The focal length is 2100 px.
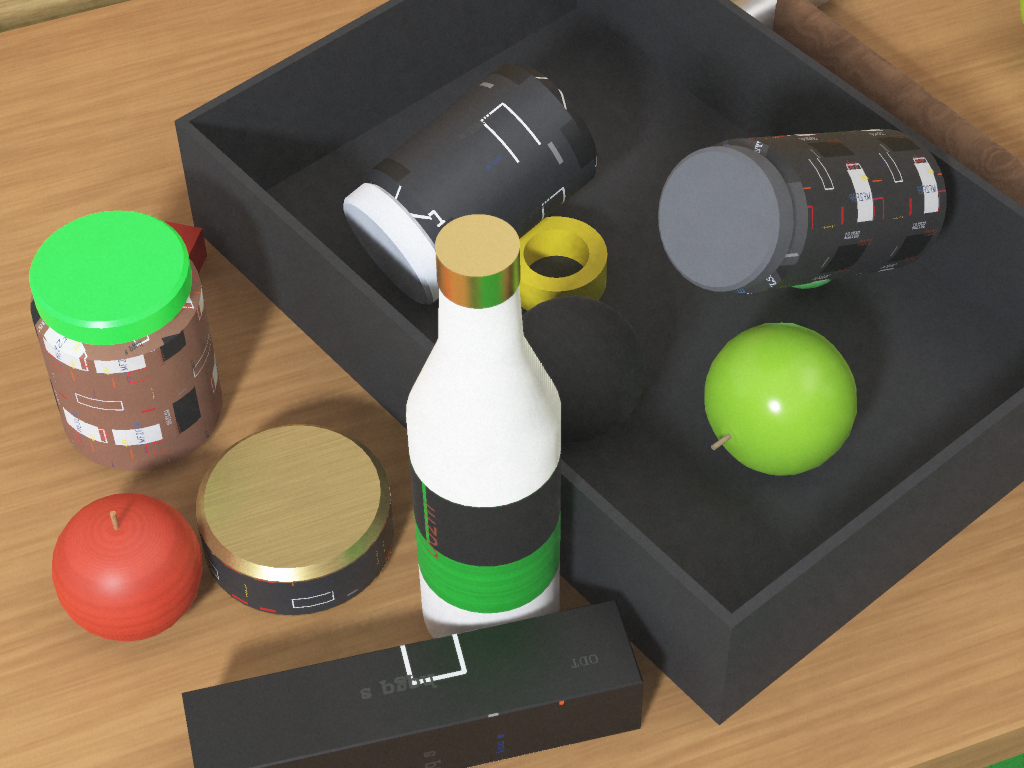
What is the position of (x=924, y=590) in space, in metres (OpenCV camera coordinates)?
(0.181, 0.091, 0.921)

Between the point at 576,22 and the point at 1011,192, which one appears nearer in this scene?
the point at 1011,192

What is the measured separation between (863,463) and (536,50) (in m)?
0.318

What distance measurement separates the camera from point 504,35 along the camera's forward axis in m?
1.133

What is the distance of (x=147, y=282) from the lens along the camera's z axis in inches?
35.47

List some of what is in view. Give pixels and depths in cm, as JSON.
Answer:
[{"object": "ball", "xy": [587, 362], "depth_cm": 92.4}]

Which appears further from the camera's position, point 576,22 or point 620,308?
point 576,22

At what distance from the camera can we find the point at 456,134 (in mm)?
983

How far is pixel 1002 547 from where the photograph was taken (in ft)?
3.068

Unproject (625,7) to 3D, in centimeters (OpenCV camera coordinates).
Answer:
(6.1, -20.1, 112.5)

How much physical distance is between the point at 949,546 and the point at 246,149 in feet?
1.292

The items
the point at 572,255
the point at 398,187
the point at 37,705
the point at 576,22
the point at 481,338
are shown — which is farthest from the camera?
the point at 576,22

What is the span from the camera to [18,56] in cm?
114.8

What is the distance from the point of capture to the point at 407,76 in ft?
3.603

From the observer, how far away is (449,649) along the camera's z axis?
33.87 inches

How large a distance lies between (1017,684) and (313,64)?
45.0 centimetres

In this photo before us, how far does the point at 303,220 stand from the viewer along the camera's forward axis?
106.3 cm

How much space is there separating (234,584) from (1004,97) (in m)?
0.497
